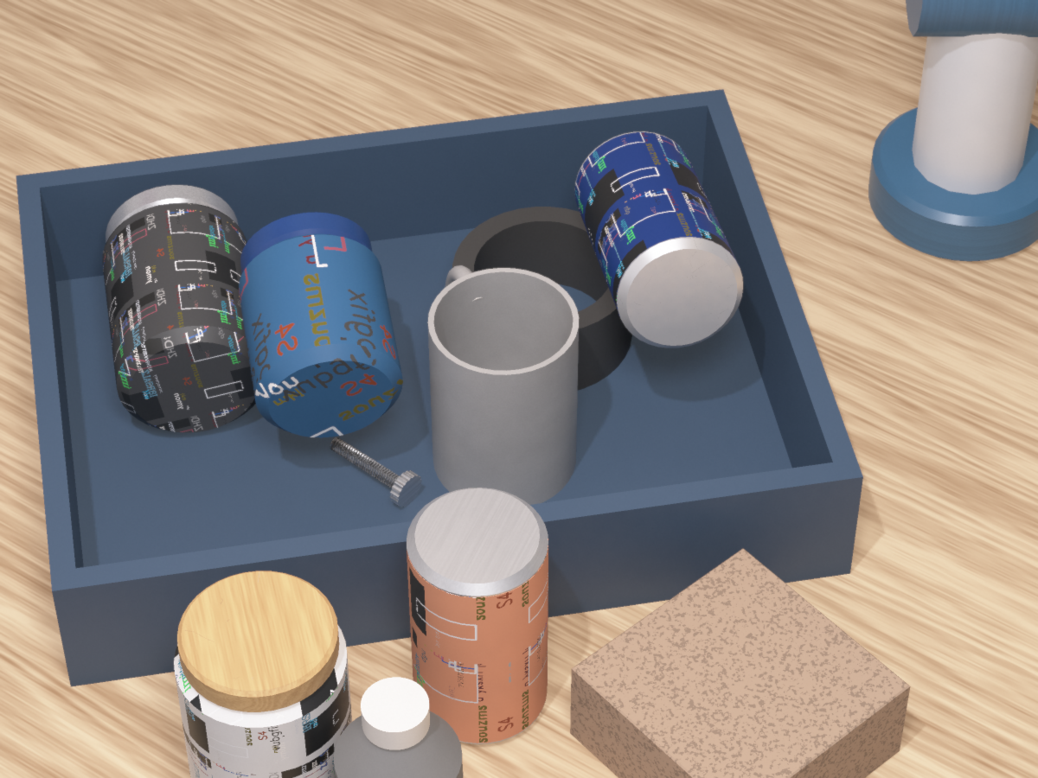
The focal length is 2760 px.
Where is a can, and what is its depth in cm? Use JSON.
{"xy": [657, 240], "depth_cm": 139.3}
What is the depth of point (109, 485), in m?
1.458
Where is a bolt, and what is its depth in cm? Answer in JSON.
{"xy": [398, 483], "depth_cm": 143.5}
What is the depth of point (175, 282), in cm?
145.0
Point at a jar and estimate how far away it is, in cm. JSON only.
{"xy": [177, 309], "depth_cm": 143.6}
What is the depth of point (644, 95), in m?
1.679
